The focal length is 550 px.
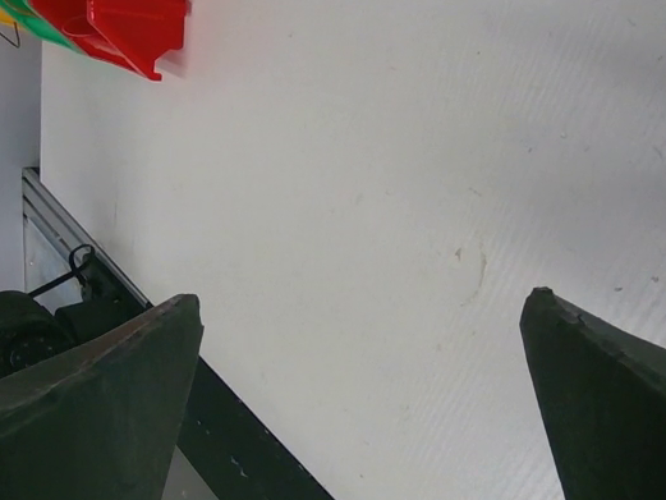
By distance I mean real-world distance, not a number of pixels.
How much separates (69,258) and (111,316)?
11.6 centimetres

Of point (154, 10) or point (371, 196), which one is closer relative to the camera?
point (371, 196)

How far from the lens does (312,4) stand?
1.141 ft

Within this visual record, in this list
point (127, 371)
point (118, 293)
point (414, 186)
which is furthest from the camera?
point (118, 293)

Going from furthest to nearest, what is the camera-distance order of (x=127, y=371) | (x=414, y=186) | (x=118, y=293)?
(x=118, y=293)
(x=414, y=186)
(x=127, y=371)

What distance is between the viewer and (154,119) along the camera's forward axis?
1.674 feet

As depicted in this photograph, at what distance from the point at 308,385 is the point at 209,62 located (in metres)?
0.262

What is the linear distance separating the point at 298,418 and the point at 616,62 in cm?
33.4

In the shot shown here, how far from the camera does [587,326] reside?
0.108 meters

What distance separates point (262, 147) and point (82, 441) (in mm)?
337

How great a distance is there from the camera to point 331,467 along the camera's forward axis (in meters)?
0.420

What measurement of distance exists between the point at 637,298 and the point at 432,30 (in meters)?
0.171

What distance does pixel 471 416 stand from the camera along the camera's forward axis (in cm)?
32.0

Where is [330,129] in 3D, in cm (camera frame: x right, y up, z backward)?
(-0.1, 7.8, -35.7)

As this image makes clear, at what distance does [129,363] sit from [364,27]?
0.271 metres

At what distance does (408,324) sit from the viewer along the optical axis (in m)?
0.341

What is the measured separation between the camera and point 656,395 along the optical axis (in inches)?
3.10

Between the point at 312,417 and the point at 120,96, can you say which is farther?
the point at 120,96

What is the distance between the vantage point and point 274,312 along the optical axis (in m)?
0.435

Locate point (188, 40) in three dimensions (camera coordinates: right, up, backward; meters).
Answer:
(-0.117, 0.170, -0.449)

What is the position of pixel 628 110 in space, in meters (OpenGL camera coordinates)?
(0.129, 0.061, -0.230)

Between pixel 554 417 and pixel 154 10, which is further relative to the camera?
pixel 154 10

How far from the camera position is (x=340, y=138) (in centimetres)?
35.2
